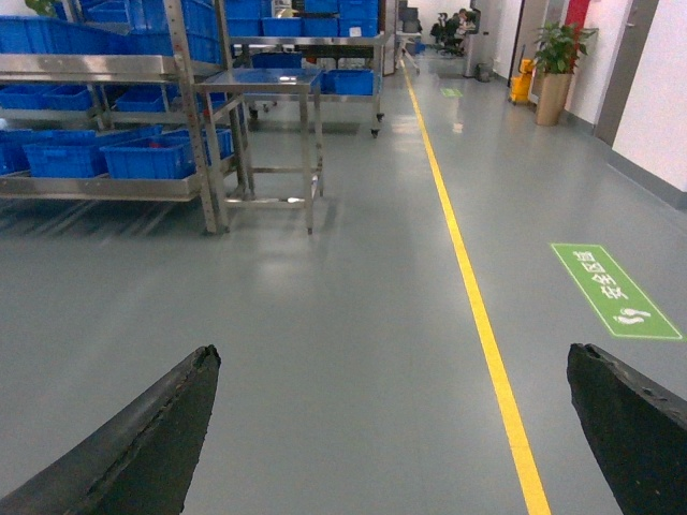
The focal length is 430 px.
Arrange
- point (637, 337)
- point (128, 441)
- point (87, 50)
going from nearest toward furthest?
point (128, 441) → point (637, 337) → point (87, 50)

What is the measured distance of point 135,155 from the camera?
81.80 inches

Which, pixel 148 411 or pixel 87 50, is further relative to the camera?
pixel 87 50

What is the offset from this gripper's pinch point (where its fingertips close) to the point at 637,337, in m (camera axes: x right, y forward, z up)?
(1.091, 1.559, -0.254)

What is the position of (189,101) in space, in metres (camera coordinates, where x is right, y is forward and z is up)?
(-0.756, 2.023, 0.770)

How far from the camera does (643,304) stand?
72.81 inches

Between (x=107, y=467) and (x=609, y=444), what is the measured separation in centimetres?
9.1

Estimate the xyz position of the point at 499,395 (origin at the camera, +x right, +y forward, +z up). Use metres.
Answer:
(0.481, 1.402, -0.422)

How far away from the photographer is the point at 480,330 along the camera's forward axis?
5.547 ft

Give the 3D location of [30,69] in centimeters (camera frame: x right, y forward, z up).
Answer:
(-137.3, 185.6, 84.3)

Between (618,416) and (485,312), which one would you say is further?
(485,312)

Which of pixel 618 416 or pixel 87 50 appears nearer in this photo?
pixel 618 416

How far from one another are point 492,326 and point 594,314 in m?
0.450

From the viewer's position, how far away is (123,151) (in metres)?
2.074

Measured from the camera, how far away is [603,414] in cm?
8.7

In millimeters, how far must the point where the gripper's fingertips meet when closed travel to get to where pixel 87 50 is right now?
2610

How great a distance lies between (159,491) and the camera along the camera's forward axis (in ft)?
0.249

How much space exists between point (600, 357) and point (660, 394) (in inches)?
0.50

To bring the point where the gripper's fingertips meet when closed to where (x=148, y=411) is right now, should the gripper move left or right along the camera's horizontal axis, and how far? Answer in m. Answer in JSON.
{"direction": "left", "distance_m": 0.044}

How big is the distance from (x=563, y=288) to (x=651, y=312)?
34.4 centimetres

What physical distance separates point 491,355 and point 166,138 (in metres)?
2.091

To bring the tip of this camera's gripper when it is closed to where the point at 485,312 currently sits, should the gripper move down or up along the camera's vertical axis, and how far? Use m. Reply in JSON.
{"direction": "down", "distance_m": 0.172}

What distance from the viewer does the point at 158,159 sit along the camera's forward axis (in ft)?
6.842

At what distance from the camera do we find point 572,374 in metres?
0.099

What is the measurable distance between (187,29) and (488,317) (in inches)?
80.50

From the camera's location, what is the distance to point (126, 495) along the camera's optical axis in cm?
6.6

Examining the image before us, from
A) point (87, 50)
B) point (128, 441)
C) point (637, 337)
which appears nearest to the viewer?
point (128, 441)
